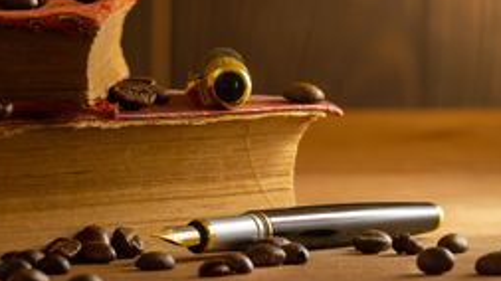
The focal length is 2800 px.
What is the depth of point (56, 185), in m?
0.873
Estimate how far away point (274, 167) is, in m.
0.913
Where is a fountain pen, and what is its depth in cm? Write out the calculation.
Position in the image: (305, 224)
Opposite edges: (157, 236), (442, 214)
Size in the image = sqrt((442 - 157)**2 + (236 - 214)**2) = 286 px
True size ~ 8.9 cm
Distance from the camera = focal length * true size / size in the image = 2800 * 8.9 / 286 = 87.1 cm
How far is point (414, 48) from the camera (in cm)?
117.7
